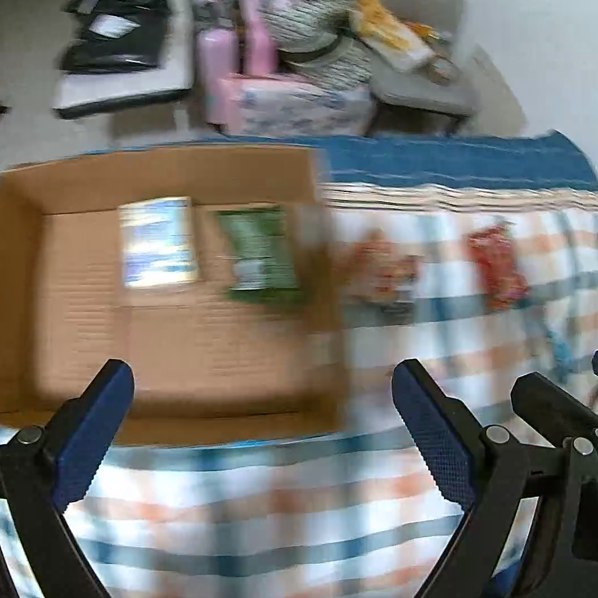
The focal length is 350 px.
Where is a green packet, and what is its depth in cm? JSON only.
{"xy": [258, 250], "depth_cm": 31.1}
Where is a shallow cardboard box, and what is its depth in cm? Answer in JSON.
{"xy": [22, 309], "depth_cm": 30.9}
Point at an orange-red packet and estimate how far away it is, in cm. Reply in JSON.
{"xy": [382, 270], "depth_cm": 32.8}
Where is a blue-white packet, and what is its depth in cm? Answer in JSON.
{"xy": [158, 241], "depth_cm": 31.3}
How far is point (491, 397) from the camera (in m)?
0.323
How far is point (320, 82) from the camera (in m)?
0.905
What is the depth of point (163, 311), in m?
0.336
